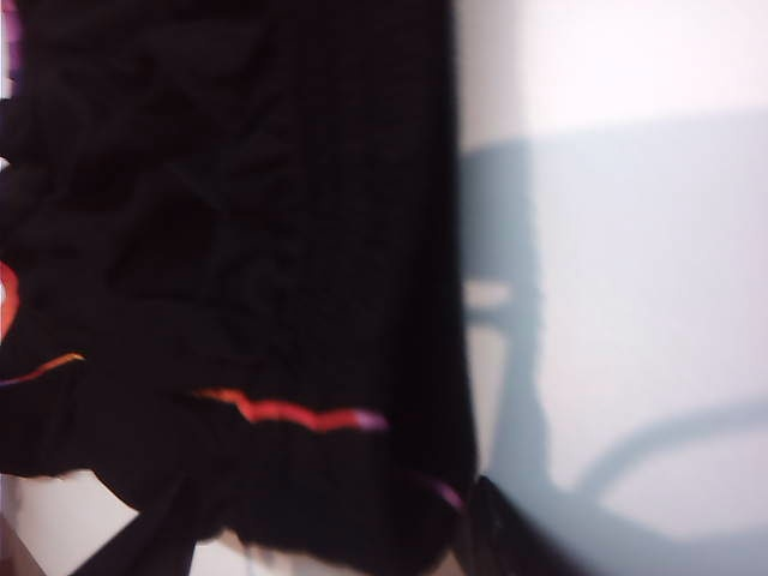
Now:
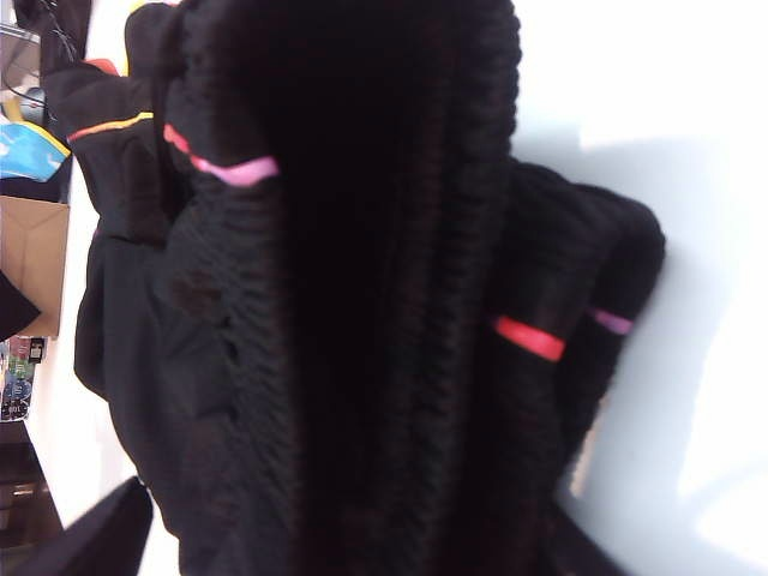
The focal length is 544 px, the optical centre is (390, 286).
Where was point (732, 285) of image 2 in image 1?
out of view
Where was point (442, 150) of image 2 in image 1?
moved
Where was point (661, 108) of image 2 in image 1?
out of view
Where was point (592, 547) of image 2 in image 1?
on the gripper
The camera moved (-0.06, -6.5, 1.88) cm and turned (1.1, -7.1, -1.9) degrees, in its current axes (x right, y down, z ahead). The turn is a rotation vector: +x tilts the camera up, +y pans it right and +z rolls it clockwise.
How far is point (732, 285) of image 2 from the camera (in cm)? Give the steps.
Match in image 1: out of view, so can't triangulate
Depth by eye ≈ 7.6 cm
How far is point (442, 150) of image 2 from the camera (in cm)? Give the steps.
Match in image 1: it moved, so can't triangulate
Depth by eye ≈ 7.2 cm
